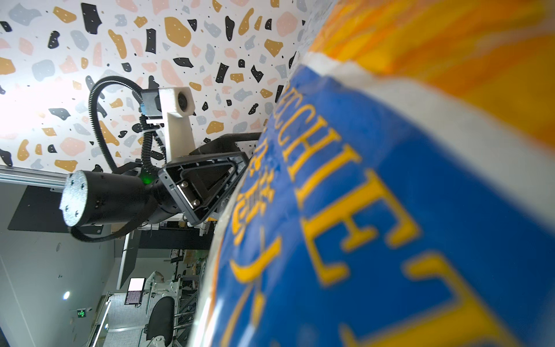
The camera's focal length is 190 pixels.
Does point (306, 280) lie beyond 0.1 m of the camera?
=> no
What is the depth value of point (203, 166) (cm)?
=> 19.2 cm
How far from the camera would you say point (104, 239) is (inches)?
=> 9.2 in
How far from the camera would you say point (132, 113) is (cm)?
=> 57.3 cm
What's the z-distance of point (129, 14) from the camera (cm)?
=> 46.9 cm
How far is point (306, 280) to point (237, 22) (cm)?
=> 62.4 cm
